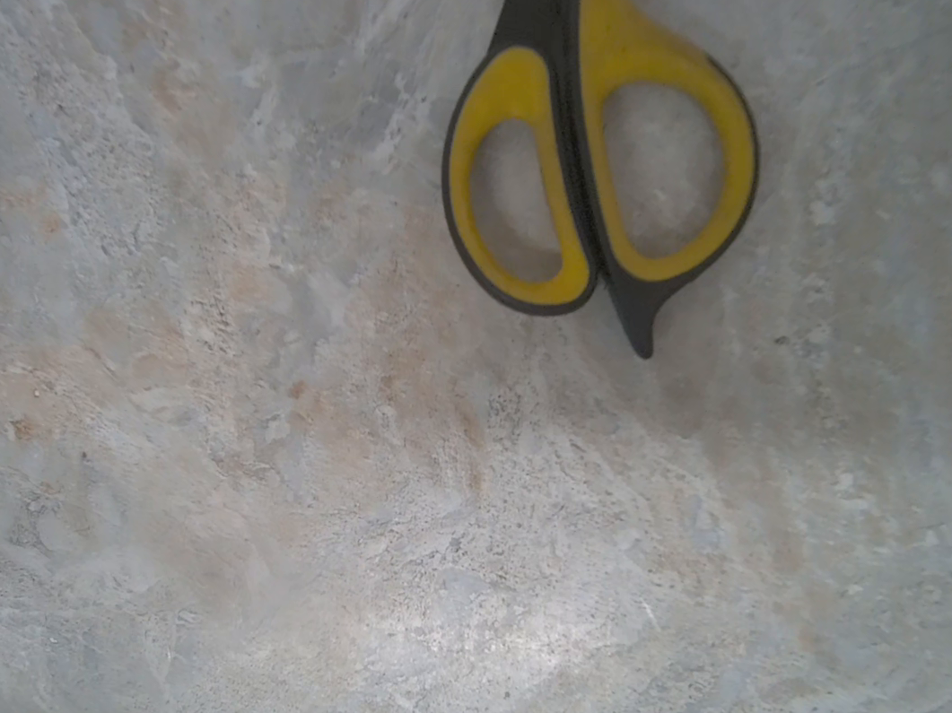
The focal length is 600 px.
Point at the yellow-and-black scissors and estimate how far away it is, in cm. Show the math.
Location: (574, 45)
Opposite edges: (479, 65), (758, 166)
Span in pixels = sqrt((758 - 479)^2 + (166 - 65)^2) = 297 px
Physical span: about 6.4 cm
Depth = focal length * physical span / span in pixels = 600 * 6.4 / 297 = 12.9 cm
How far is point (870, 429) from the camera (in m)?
0.145
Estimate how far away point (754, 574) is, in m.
0.157
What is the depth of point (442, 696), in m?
0.181
